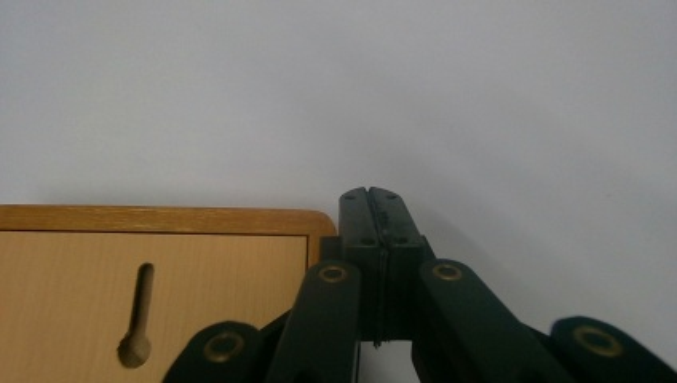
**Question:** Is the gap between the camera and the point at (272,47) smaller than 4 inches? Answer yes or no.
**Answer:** No.

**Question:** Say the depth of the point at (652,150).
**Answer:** 6.3 inches.

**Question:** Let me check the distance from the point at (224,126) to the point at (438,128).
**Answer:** 4.0 inches.

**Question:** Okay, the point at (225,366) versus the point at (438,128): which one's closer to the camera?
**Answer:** The point at (225,366).

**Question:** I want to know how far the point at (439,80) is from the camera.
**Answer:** 6.7 inches.

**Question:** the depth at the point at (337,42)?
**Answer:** 6.9 inches.

